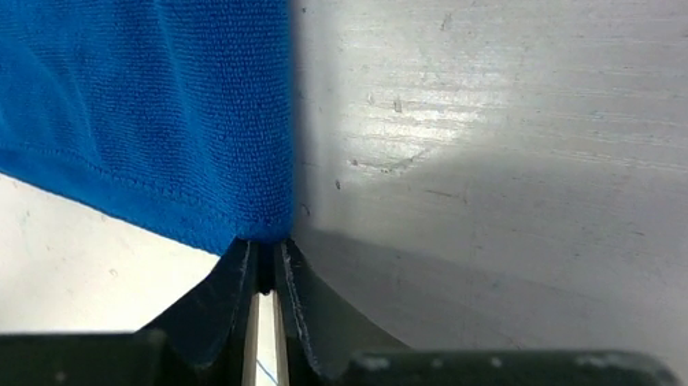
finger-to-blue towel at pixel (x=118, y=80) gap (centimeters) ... 6.8
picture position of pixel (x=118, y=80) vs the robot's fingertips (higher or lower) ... higher
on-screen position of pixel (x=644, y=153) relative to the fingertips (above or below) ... above
